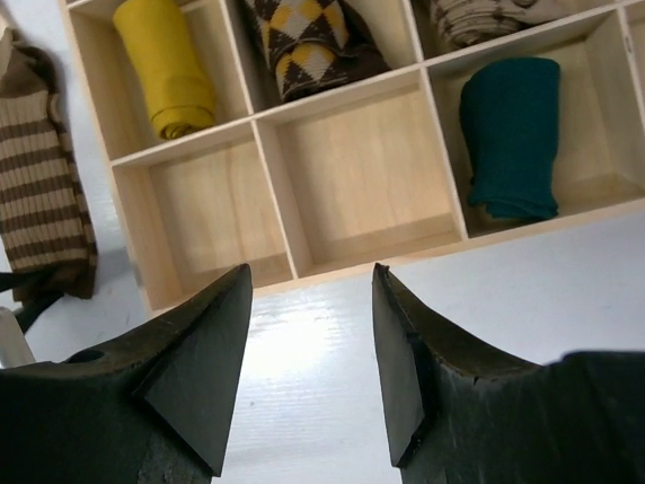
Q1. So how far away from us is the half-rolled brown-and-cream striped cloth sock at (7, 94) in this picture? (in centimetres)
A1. Approximately 35.6 cm.

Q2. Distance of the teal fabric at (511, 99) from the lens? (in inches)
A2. 10.0 in.

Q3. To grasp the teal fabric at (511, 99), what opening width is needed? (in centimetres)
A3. Around 5.5 cm across.

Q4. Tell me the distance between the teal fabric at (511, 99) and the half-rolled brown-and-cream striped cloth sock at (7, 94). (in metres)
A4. About 0.381 m.

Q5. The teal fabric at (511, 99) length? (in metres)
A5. That's around 0.092 m.

